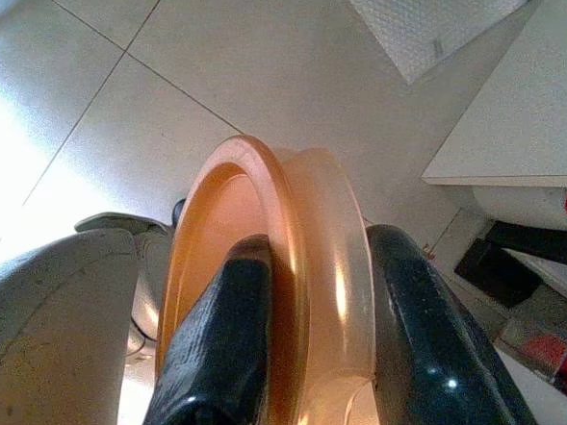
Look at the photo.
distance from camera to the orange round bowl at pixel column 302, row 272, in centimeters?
8 centimeters
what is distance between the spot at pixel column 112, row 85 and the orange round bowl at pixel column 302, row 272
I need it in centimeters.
65 centimeters
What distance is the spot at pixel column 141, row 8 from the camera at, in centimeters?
61 centimeters
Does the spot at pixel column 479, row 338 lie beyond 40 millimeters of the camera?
Yes
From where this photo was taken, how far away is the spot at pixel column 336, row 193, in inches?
4 inches
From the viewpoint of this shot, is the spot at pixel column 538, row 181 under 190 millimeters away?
No
